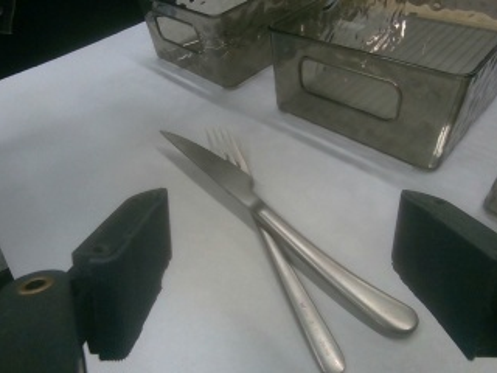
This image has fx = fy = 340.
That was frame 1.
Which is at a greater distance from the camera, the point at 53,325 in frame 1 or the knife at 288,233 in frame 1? knife at 288,233 in frame 1
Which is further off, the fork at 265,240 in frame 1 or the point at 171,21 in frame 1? point at 171,21 in frame 1
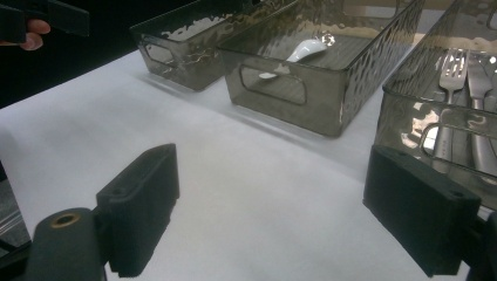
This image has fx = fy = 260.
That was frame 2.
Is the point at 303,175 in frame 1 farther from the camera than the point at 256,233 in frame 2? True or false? True.
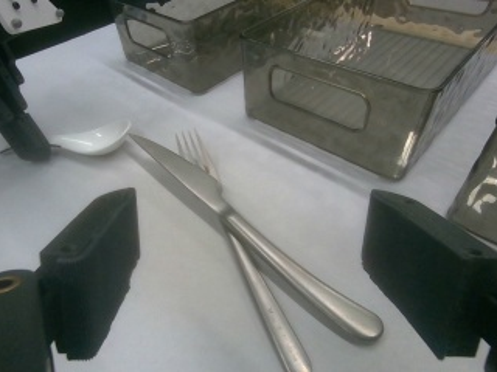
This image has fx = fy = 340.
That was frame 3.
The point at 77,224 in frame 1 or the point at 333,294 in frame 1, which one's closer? point at 333,294 in frame 1
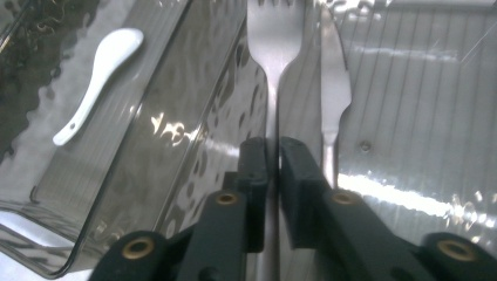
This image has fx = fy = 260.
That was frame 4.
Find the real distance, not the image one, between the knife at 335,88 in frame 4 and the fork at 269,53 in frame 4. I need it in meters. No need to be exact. 0.09
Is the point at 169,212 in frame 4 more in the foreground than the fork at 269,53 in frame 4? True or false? False.
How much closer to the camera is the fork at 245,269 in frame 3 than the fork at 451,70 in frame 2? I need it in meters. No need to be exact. 0.10
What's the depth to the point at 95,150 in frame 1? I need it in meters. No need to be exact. 0.31
